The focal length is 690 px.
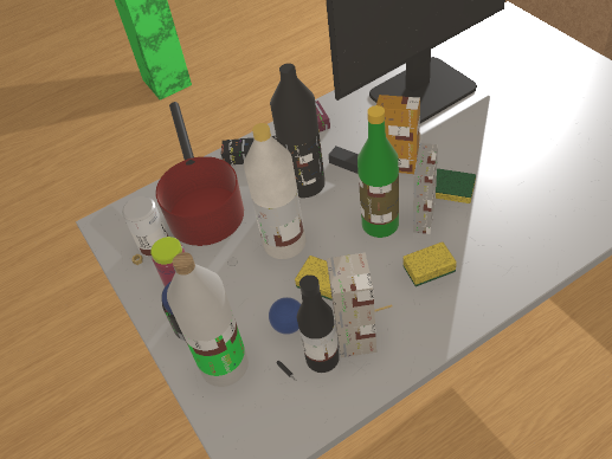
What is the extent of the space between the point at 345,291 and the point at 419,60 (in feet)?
2.44

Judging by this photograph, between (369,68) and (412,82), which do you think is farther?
(412,82)

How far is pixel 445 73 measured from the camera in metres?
1.68

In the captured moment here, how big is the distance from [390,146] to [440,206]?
9.73 inches

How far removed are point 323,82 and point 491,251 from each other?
68.29 inches

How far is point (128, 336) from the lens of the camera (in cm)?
219.2

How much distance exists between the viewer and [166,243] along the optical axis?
1.29 metres

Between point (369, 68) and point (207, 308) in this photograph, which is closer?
point (207, 308)

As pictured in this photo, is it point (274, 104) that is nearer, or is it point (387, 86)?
point (274, 104)

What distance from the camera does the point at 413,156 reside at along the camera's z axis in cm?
144.5

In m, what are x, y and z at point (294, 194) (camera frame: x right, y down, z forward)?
(-0.022, -0.065, 1.265)

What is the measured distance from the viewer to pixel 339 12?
1.34m

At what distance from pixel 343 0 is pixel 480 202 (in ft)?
1.61

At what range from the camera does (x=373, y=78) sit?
4.976 ft

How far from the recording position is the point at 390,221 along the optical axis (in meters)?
1.35

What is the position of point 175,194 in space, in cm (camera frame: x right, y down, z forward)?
(-28.3, -7.6, 148.7)

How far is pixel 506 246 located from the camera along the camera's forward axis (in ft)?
4.39
